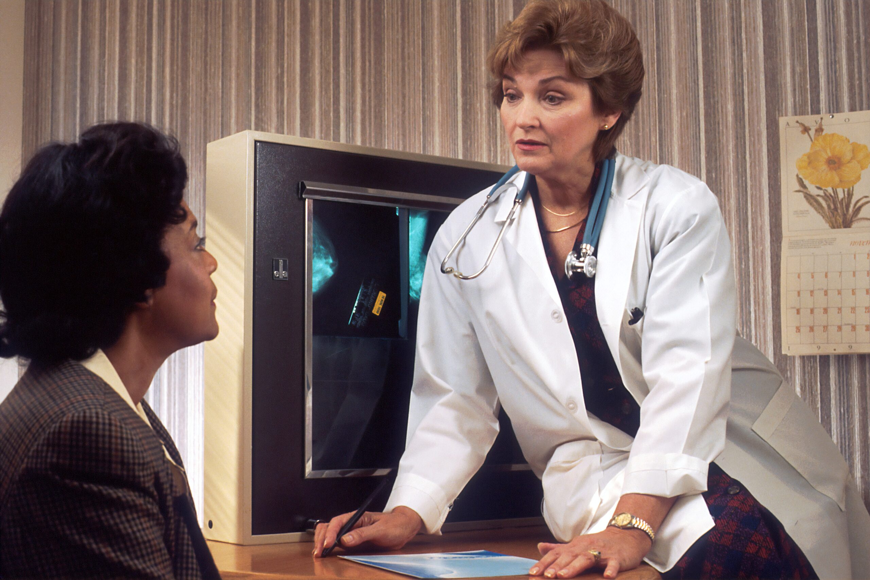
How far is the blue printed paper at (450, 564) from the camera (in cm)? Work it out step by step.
Opposite edges: (340, 555), (536, 562)
Real span: about 27.5 cm
Span in pixels = sqrt((536 - 340)^2 + (562 - 555)^2) = 196 px
Focal length: about 1920 px
Depth = focal length * real span / span in pixels = 1920 * 27.5 / 196 = 269.4 cm
